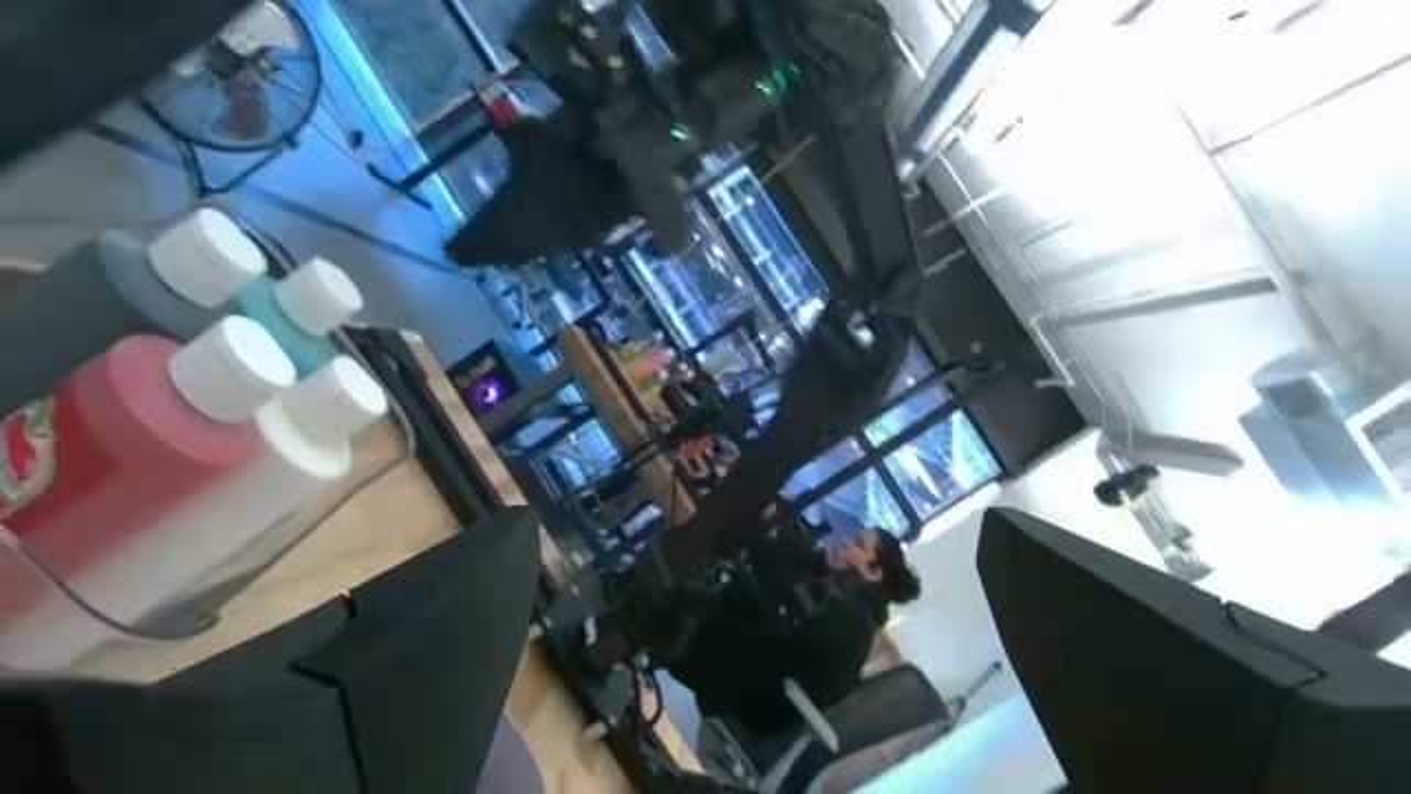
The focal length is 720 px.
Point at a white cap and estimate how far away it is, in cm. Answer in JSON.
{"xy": [232, 367], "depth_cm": 21.3}
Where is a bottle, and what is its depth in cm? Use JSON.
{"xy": [128, 285], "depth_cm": 23.0}
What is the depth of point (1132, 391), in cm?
433.1
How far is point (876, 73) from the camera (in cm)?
40.5
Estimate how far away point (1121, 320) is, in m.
4.005
